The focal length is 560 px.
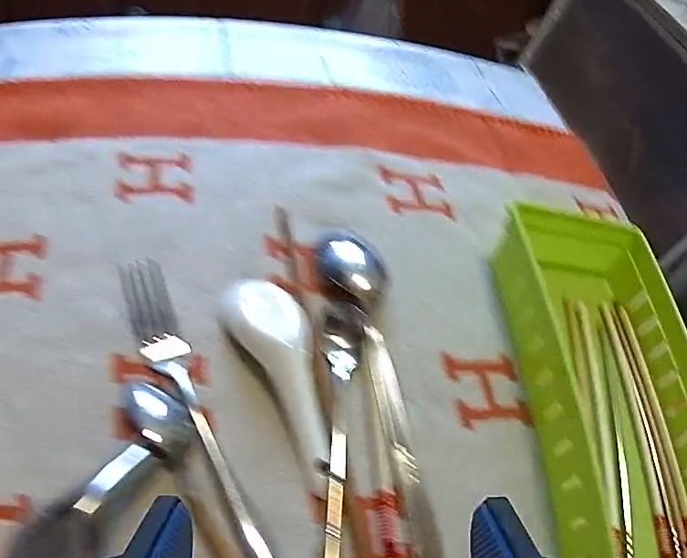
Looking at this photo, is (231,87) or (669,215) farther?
(669,215)

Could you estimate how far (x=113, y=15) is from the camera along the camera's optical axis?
2.863 feet

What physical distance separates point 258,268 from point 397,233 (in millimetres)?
95

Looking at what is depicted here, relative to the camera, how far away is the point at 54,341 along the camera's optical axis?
25.5cm

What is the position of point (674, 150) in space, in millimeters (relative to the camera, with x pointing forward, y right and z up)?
(723, 491, 210)

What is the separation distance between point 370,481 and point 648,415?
19.4 centimetres

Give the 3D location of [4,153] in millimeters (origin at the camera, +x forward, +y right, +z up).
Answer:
(320, -223, 92)

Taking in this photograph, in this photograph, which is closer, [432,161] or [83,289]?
[83,289]

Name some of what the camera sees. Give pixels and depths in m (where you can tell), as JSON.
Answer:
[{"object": "bent handle", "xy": [137, 443], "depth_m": 0.232}, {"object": "beige cloth", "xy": [9, 386], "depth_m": 0.234}, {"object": "fork", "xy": [155, 331], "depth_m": 0.270}, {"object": "lime green tray", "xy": [538, 258]}, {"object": "white ceramic spoon", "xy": [278, 331], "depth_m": 0.271}]

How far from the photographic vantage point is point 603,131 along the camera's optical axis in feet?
2.846

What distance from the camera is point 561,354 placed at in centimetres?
27.4

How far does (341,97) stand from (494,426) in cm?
27.8

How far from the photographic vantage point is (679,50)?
69.4 cm

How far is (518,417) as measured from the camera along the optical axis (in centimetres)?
29.7

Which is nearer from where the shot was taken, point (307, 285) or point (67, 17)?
point (307, 285)

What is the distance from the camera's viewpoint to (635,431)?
310 mm

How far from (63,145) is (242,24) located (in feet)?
0.754

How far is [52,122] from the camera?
347 millimetres
